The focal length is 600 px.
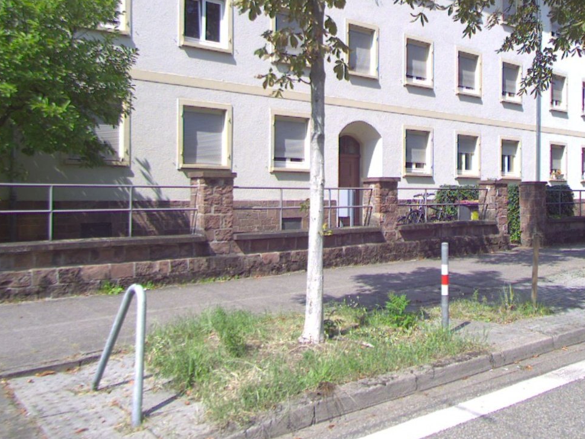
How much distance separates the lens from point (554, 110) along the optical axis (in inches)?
988

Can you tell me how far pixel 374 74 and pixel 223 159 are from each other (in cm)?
595

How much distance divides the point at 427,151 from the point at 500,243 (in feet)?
26.2

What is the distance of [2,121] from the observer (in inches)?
419

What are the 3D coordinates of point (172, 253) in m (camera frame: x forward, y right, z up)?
(8.93, -1.72, -0.47)

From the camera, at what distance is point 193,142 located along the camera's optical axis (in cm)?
1578

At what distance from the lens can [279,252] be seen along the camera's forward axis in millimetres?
9963

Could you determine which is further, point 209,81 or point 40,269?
point 209,81

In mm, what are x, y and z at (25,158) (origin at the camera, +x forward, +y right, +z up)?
(13439, -5686, 1275)

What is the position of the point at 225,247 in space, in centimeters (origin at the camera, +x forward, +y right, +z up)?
(943, -101, -41)

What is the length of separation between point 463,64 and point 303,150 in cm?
806

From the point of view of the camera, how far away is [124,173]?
1465cm

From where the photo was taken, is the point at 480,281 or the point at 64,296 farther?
the point at 480,281

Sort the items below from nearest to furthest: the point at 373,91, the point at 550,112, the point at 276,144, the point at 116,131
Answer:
the point at 116,131 < the point at 276,144 < the point at 373,91 < the point at 550,112

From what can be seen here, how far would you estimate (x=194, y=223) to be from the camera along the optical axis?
9502 millimetres

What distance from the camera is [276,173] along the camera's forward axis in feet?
55.9

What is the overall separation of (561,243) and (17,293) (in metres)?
12.1

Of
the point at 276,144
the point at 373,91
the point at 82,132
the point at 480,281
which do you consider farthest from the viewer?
the point at 373,91

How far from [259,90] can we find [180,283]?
8.91 m

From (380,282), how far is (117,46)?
9120 mm

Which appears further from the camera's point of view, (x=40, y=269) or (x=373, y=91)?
(x=373, y=91)

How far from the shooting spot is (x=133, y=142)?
14.7 meters

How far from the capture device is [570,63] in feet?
84.3
